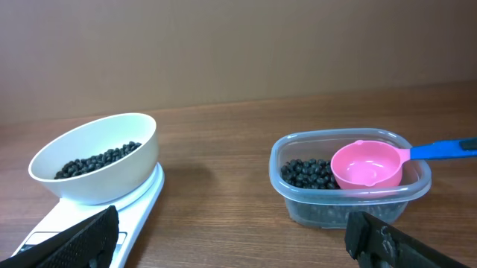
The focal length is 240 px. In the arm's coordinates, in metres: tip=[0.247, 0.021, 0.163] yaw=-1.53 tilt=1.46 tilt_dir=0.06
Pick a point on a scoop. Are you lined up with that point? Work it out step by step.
Scoop: pixel (368, 161)
Going straight down, the gripper lands: below the image
Offset right in the image ≈ 0.145 m
Offset up in the image ≈ 0.174 m
Image right, in the arm's axes = (cos(yaw), sin(yaw)) = (cos(-1.53), sin(-1.53)) = (0.041, -0.999)
Image up, in the arm's axes = (-sin(yaw), cos(yaw)) = (0.999, 0.041)
Move = offset right × image right + offset up × image up = 0.145 × (0.041, -0.999) + 0.174 × (0.999, 0.041) = (0.180, -0.138) m
Goal = tip + move = (0.247, 0.021) + (0.180, -0.138) = (0.427, -0.117) m
Distance to move = √(0.180² + (-0.138)²) = 0.227 m
Lined up (within 0.02 m)? 0.227 ≥ 0.02, so no
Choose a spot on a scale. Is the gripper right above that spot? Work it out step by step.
Scale: pixel (133, 205)
Going straight down, the gripper lands: below the image
Offset right in the image ≈ -0.166 m
Offset up in the image ≈ 0.167 m
Image right, in the arm's axes = (cos(yaw), sin(yaw)) = (cos(-1.53), sin(-1.53)) = (0.041, -0.999)
Image up, in the arm's axes = (-sin(yaw), cos(yaw)) = (0.999, 0.041)
Move = offset right × image right + offset up × image up = -0.166 × (0.041, -0.999) + 0.167 × (0.999, 0.041) = (0.160, 0.173) m
Goal = tip + move = (0.247, 0.021) + (0.160, 0.173) = (0.407, 0.194) m
Distance to move = √(0.160² + 0.173²) = 0.236 m
Lined up (within 0.02 m)? 0.236 ≥ 0.02, so no
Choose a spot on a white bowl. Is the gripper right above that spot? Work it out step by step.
White bowl: pixel (97, 187)
Going straight down, the gripper lands: below the image
Offset right in the image ≈ -0.180 m
Offset up in the image ≈ 0.145 m
Image right, in the arm's axes = (cos(yaw), sin(yaw)) = (cos(-1.53), sin(-1.53)) = (0.041, -0.999)
Image up, in the arm's axes = (-sin(yaw), cos(yaw)) = (0.999, 0.041)
Move = offset right × image right + offset up × image up = -0.180 × (0.041, -0.999) + 0.145 × (0.999, 0.041) = (0.137, 0.186) m
Goal = tip + move = (0.247, 0.021) + (0.137, 0.186) = (0.384, 0.207) m
Distance to move = √(0.137² + 0.186²) = 0.231 m
Lined up (within 0.02 m)? 0.231 ≥ 0.02, so no
